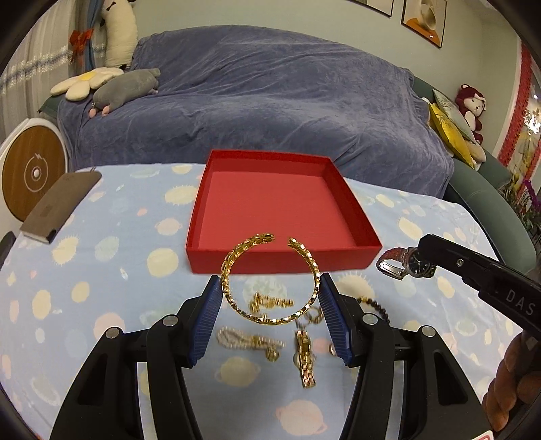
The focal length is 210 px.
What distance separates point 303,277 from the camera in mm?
258

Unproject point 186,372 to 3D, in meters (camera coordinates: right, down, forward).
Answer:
(-0.084, 0.142, 0.157)

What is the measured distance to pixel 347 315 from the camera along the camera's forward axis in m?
0.079

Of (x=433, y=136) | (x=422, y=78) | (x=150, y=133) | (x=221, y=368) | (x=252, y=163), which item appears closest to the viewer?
(x=221, y=368)

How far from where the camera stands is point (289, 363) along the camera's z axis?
0.592ft

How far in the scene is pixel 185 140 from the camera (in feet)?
2.478

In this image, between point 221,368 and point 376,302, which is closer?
point 221,368

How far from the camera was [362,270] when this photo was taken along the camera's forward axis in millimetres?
276

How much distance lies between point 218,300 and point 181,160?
84.4cm

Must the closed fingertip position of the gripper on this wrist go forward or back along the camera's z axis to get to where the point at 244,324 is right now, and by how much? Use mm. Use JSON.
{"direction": "forward", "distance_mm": 75}

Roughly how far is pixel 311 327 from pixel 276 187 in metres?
0.259

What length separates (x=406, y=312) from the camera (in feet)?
0.759

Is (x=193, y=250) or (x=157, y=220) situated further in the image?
(x=157, y=220)

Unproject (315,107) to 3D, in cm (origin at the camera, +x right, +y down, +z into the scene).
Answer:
(21.9, -59.6, 90.1)

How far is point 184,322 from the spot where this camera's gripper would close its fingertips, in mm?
66

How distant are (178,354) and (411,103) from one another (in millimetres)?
1706

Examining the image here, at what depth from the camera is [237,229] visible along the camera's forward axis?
301 mm

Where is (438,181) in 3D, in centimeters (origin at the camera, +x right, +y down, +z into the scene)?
(94.3, -26.2, 88.9)

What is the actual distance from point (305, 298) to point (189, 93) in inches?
45.09

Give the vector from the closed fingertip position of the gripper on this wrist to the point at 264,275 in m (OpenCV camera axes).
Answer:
(-0.009, 0.023, 0.122)

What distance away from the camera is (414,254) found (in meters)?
0.137

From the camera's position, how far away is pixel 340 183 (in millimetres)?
358

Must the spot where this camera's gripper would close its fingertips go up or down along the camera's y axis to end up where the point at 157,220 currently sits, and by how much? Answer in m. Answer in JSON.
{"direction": "up", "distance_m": 0.045}

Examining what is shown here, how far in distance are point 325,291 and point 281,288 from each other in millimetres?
145

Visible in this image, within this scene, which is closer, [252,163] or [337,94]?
[252,163]

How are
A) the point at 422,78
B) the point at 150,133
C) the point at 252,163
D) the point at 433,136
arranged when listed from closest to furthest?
the point at 252,163 < the point at 150,133 < the point at 433,136 < the point at 422,78

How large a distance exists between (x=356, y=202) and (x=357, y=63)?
1342mm
